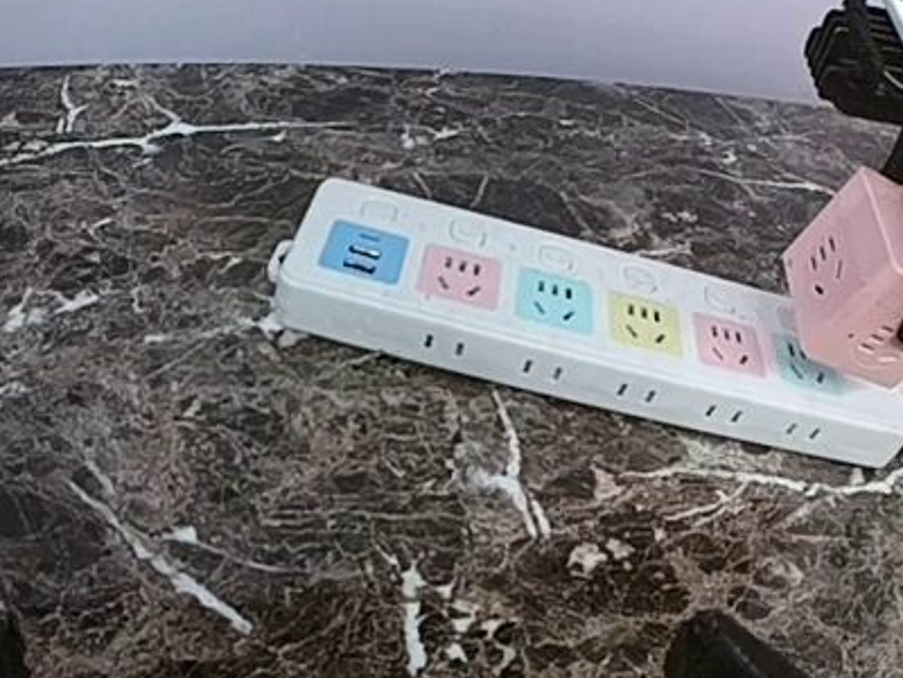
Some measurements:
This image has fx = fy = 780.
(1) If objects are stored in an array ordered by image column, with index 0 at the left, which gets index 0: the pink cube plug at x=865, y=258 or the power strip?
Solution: The power strip.
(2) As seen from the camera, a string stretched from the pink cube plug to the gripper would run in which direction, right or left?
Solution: Left.
